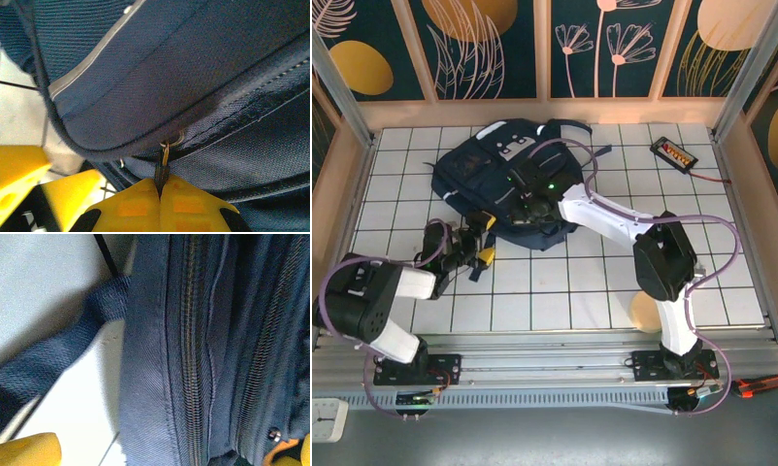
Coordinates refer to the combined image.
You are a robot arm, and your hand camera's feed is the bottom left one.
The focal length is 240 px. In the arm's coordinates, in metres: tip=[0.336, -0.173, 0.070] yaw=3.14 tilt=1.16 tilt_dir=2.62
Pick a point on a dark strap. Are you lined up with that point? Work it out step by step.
Dark strap: at (60, 347)
Where the gripper would land if lowered vertically: (62, 385)
Offset right in the picture ~ 0.008 m
Offset up in the picture ~ 0.019 m
Picture right, in the arm's axes = (cos(yaw), sin(yaw)) = (cos(3.14), sin(3.14)) = (-1.000, 0.002)
Picture up, in the arm's axes = (-sin(yaw), cos(yaw)) = (-0.002, -1.000)
Move = offset right * picture right + offset up * picture up = 0.008 * (-1.000, 0.002) + 0.019 * (-0.002, -1.000) = (-0.008, -0.019) m
Target = tip + move = (0.336, -0.173) + (-0.008, -0.019) = (0.328, -0.192) m
Distance to move = sqrt((-0.008)**2 + (-0.019)**2) = 0.021 m
Lined up (within 0.02 m)? 0.021 >= 0.02, so no
